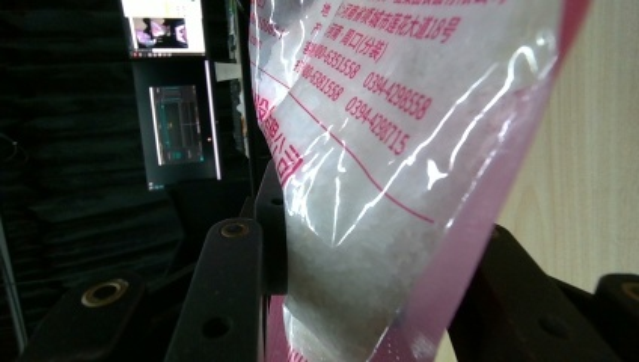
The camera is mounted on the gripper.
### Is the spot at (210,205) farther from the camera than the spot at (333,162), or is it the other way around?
It's the spot at (210,205).

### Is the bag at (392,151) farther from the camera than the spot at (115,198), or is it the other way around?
It's the spot at (115,198).

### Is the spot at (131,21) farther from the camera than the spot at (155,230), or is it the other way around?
It's the spot at (155,230).

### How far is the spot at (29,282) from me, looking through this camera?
Depth: 2.05 meters.

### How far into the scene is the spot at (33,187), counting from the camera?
1.95 meters or so.

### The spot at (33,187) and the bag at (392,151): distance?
Around 2.56 meters.

